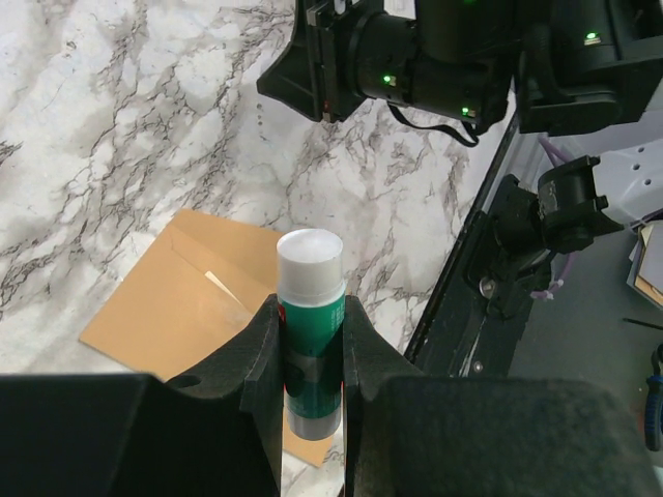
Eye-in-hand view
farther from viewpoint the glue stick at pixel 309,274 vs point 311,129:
Point 311,129.
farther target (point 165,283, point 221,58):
Point 221,58.
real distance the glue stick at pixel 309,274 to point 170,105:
337 millimetres.
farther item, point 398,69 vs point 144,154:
Point 144,154.
